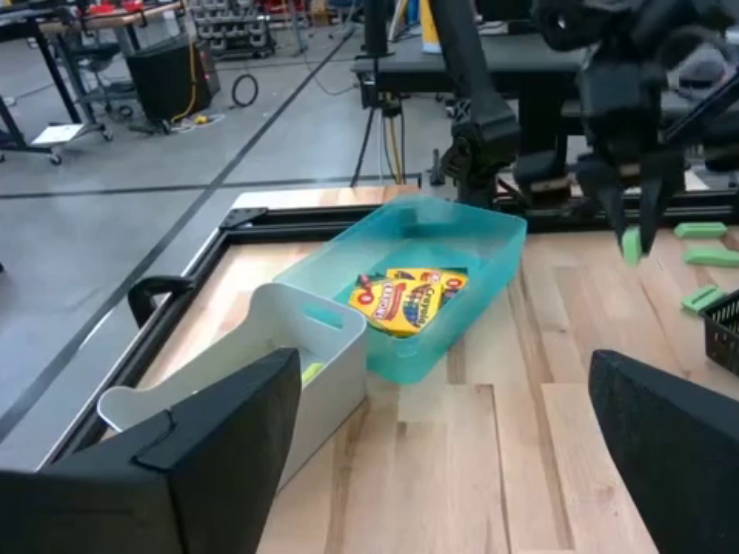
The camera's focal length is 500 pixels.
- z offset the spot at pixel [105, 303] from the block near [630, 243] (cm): 175
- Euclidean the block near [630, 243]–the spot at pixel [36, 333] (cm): 223
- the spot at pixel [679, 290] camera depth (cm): 54
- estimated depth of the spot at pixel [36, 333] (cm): 201
